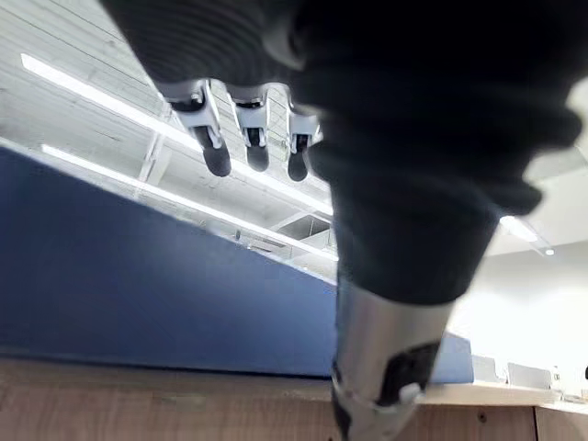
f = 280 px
Using depth, how far is the spot at pixel <369, 322> from the spot at pixel <317, 95>?
A: 2.6 cm
B: 5.4 cm
C: 1.2 cm
B
Using depth, how far is the spot at pixel <197, 40> from the spot at pixel <216, 165>?
A: 5.8 cm
B: 29.5 cm
C: 10.0 cm
D: 17.2 cm
C
Using depth, how far is the spot at pixel <63, 335> from the spot at pixel <181, 283>?
A: 6.0 cm
B: 3.1 cm
B
How far back from the lens is the spot at pixel <216, 165>?
A: 157.1 cm
B: 15.8 cm
C: 73.1 cm
D: 34.0 cm
B
Please report the distance between the lens and the spot at pixel <63, 335>.
A: 21.0 cm
B: 12.1 cm
C: 6.9 cm
C
